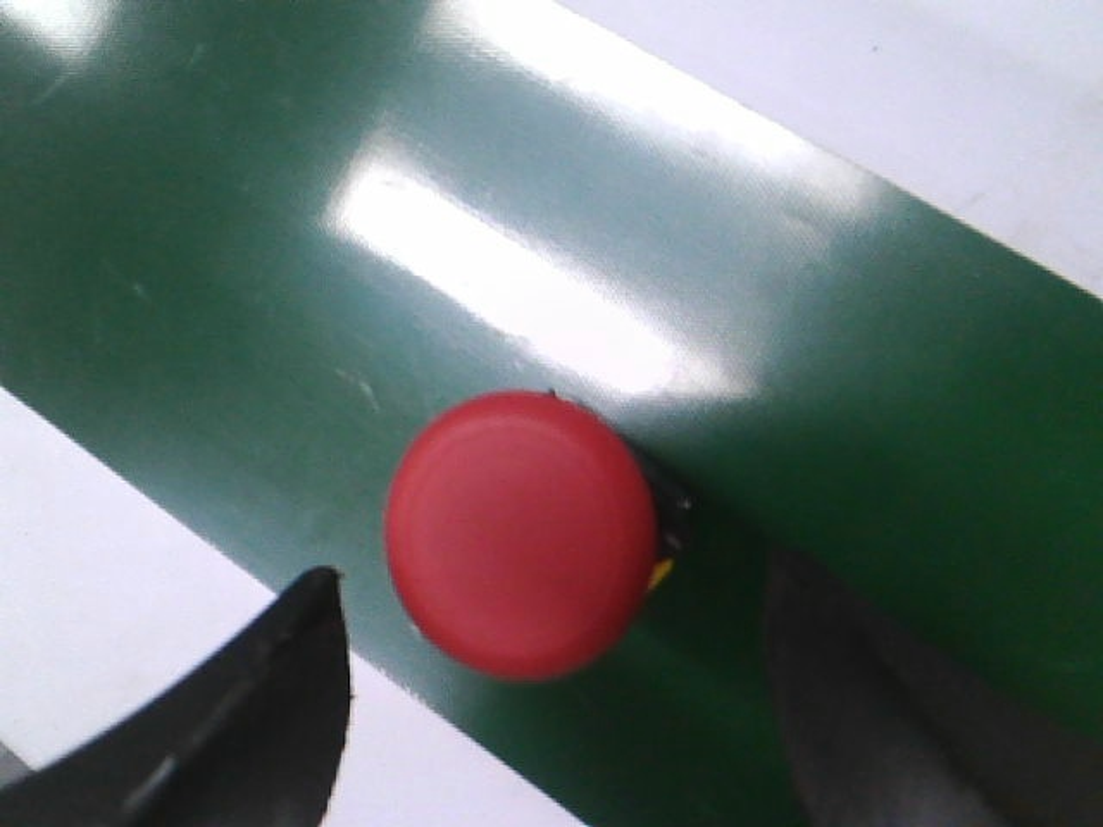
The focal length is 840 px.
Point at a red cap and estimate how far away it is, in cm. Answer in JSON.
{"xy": [523, 534], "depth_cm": 11.8}
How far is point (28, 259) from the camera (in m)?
0.20
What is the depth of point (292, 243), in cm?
19.7
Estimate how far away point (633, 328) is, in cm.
18.2
